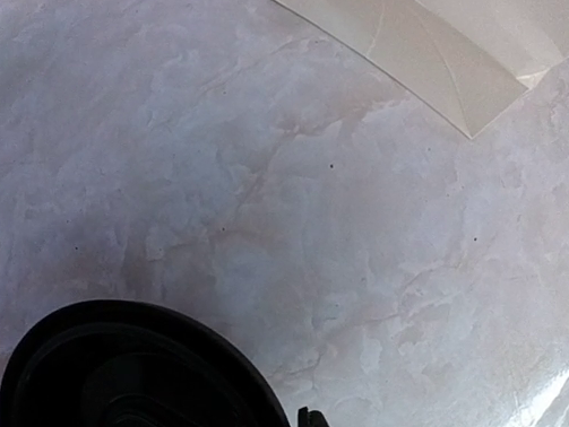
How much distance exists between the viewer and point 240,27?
0.16 m

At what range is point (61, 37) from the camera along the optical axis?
0.17 metres

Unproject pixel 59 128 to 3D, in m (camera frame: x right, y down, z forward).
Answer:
(-0.100, -0.039, 0.157)

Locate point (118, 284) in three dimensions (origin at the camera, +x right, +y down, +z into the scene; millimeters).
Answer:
(-65, 27, 145)

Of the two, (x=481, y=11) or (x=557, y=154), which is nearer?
(x=481, y=11)

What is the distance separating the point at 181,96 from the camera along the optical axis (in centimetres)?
15.7

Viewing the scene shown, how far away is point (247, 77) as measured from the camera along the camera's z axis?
0.16m

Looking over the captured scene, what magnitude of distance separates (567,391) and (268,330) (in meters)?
0.13

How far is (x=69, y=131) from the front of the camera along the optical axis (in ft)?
0.52

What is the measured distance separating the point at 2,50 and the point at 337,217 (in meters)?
0.20

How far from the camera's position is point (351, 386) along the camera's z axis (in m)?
0.14

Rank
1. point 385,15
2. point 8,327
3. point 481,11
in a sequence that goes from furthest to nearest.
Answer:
point 8,327
point 385,15
point 481,11

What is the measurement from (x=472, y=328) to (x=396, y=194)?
0.06 meters

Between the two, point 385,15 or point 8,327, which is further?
point 8,327

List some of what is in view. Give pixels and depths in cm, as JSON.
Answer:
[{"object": "black lid", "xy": [130, 411], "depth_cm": 9.6}]

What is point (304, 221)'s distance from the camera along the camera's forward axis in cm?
14.7

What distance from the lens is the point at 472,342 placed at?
0.449 ft

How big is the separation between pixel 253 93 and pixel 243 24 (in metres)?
0.04
